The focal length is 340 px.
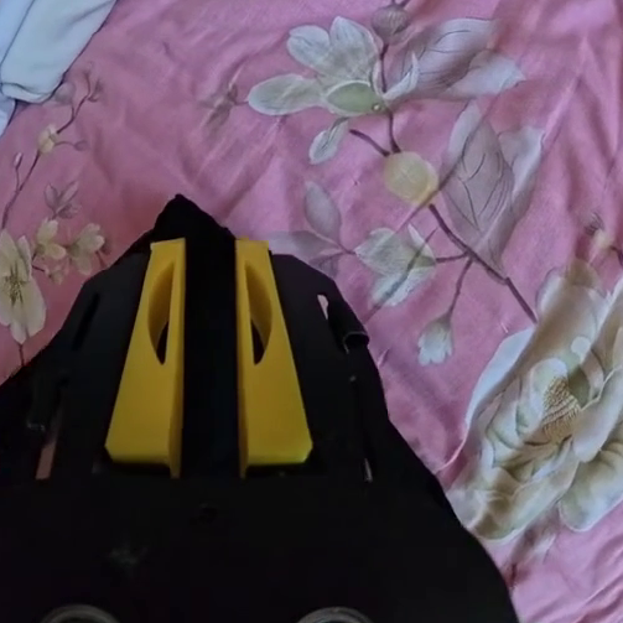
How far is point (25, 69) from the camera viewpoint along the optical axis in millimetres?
162

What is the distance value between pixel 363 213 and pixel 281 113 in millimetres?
75

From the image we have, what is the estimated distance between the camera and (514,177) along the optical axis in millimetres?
168

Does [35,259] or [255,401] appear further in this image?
[35,259]

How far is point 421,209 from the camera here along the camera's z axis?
17.6 cm

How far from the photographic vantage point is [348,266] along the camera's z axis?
0.595 ft

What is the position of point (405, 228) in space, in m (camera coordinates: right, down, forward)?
(0.050, -0.041, 0.178)

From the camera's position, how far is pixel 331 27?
0.17 metres

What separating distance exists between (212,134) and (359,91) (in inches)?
3.62

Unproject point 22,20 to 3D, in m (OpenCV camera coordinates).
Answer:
(-0.208, -0.220, 0.134)

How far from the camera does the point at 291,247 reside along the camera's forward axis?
183 mm

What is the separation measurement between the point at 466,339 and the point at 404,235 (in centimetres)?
6.2

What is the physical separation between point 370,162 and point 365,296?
2.78 inches

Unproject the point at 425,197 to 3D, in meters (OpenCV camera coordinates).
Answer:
(0.062, -0.056, 0.176)

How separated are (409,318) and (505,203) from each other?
8.0 cm

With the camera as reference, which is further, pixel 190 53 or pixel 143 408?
pixel 190 53

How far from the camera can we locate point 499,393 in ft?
0.58

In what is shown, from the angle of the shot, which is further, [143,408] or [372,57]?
[372,57]

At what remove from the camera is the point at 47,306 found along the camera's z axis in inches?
7.37

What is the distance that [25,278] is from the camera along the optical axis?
0.619 feet

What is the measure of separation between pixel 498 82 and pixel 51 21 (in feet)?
1.07
